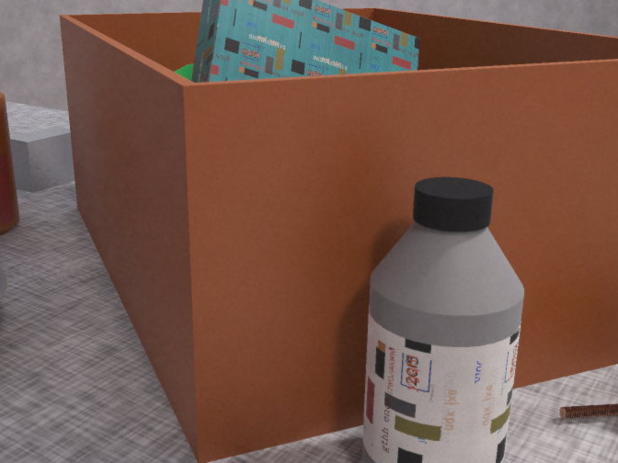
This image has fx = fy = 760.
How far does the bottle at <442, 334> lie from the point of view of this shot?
Approximately 0.284 meters.
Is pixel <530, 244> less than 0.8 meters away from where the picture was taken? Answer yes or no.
yes
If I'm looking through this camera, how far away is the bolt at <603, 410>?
Roughly 0.378 meters from the viewpoint.
